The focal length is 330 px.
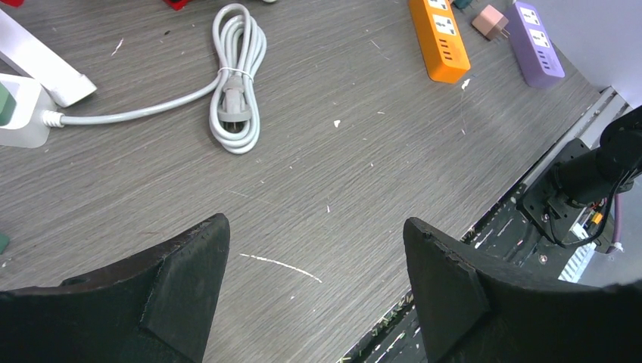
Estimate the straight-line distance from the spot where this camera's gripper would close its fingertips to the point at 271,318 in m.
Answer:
0.169

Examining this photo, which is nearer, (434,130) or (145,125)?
(145,125)

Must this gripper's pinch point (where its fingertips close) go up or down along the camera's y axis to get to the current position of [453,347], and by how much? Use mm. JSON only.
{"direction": "down", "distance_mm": 29}

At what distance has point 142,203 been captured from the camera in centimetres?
28.2

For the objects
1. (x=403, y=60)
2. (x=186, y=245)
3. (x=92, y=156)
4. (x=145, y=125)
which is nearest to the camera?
(x=186, y=245)

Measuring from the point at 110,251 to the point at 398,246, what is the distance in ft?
0.870

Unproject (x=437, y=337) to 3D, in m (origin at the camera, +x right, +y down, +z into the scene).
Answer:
(0.038, 0.050, 0.104)

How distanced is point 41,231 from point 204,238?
22.2 centimetres

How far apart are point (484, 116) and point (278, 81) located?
0.973 ft

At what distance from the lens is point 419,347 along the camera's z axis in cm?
31.1

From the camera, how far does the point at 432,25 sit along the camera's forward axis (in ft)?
1.494

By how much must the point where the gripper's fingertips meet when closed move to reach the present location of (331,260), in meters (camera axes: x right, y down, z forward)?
(0.013, 0.056, 0.167)

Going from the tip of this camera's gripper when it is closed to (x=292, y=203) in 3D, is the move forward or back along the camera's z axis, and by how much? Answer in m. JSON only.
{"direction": "forward", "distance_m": 0.176}

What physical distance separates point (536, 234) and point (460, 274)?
15.66 inches

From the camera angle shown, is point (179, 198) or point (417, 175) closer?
point (179, 198)

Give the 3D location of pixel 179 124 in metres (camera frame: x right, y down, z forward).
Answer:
(-0.138, -0.058, 0.318)

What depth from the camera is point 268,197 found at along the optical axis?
1.049ft

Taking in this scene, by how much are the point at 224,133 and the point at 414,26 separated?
1.167 ft

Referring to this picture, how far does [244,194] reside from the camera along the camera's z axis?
31.3 centimetres

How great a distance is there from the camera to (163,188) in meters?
0.292

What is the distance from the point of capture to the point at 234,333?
268 mm

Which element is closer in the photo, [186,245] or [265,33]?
[186,245]

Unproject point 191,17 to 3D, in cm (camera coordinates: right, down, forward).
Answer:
(-14.8, -19.0, 36.9)

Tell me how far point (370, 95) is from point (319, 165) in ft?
0.414

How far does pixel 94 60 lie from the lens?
0.315 metres

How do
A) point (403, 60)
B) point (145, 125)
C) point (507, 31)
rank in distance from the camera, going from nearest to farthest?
point (145, 125)
point (403, 60)
point (507, 31)

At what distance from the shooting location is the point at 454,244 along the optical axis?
0.104 meters
